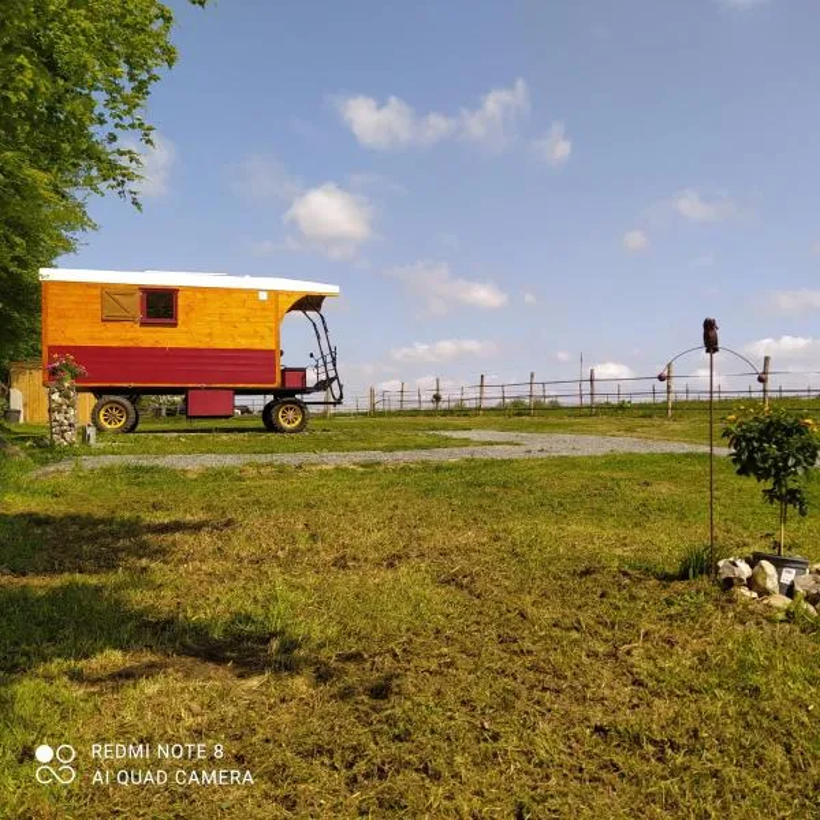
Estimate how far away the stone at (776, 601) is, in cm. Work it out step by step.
Opposite edges: (763, 596), (790, 605)
Actual span ≈ 18.8 cm
Apparent span = √((790 - 763)² + (605 - 596)²) = 28 px
Focal length ≈ 650 px
Distance = focal length × actual span / apparent span = 650 × 18.8 / 28 = 436.4 cm
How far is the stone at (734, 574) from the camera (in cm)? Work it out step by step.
Opposite edges: (716, 573), (752, 573)
Actual span ≈ 24.4 cm
Apparent span = 752 - 716 = 36 px
Distance = focal length × actual span / apparent span = 650 × 24.4 / 36 = 440.6 cm
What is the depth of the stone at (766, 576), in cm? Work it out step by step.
Opposite edges: (764, 560), (764, 596)
Actual span ≈ 24.5 cm
Apparent span = 596 - 560 = 36 px
Distance = focal length × actual span / apparent span = 650 × 24.5 / 36 = 442.4 cm
